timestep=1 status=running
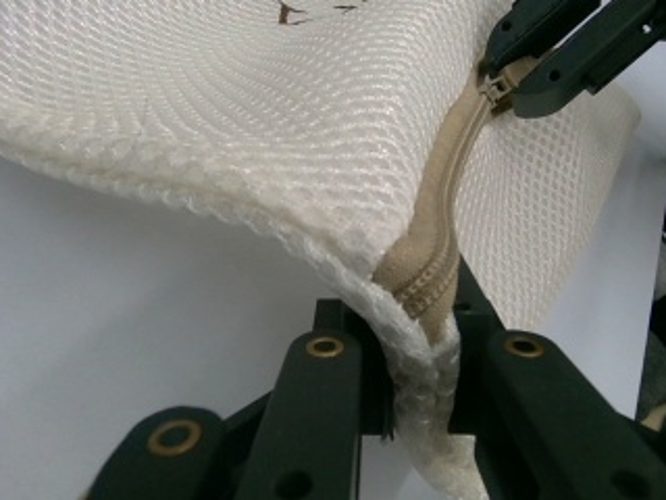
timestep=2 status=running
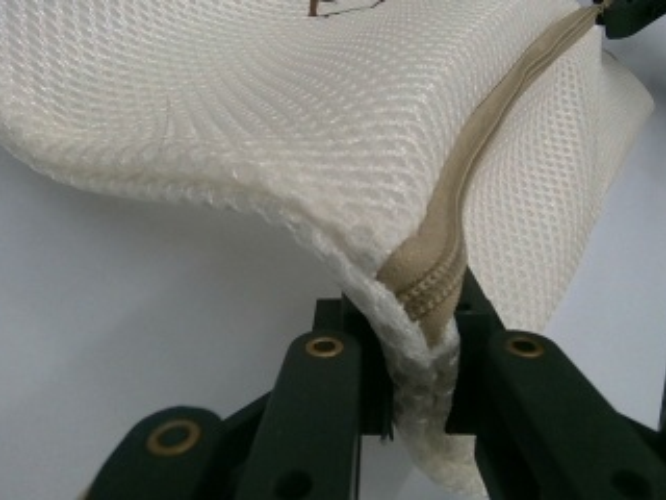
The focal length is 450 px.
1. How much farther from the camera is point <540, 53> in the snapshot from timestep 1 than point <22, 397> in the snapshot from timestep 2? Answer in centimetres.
3.3 centimetres.
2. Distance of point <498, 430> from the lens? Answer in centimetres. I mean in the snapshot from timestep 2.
6.6 centimetres.
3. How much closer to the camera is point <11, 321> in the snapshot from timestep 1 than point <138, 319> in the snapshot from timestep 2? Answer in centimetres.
2.6 centimetres.
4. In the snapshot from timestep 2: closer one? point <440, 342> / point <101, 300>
Point <440, 342>.
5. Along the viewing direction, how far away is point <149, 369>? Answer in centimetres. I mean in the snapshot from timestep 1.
9.6 centimetres.
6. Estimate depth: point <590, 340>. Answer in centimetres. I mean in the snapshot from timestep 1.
15.4 centimetres.
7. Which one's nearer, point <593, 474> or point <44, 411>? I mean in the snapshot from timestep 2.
Point <593, 474>.
